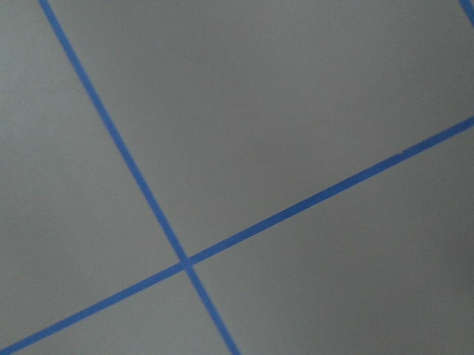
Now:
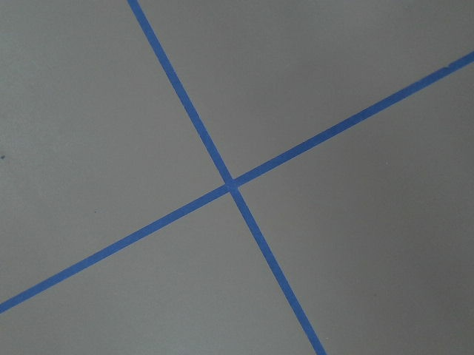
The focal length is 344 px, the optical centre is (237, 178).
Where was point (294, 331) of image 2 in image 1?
out of view
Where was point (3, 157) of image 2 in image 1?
out of view
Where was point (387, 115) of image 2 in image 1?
[339, 200]
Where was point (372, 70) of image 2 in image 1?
[324, 155]
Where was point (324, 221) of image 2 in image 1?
[276, 301]
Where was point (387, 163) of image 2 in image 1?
[339, 247]
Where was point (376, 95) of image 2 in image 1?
[328, 180]
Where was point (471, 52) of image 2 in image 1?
[425, 139]
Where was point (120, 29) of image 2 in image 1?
[82, 111]
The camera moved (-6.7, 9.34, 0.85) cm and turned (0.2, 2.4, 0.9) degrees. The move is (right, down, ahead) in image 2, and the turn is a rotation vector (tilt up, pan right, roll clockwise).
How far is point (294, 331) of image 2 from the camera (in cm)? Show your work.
Same point in image 1: out of view, so can't triangulate
Estimated depth ≈ 39.1 cm
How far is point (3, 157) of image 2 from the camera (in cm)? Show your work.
Same point in image 1: out of view, so can't triangulate
Estimated depth ≈ 39.4 cm
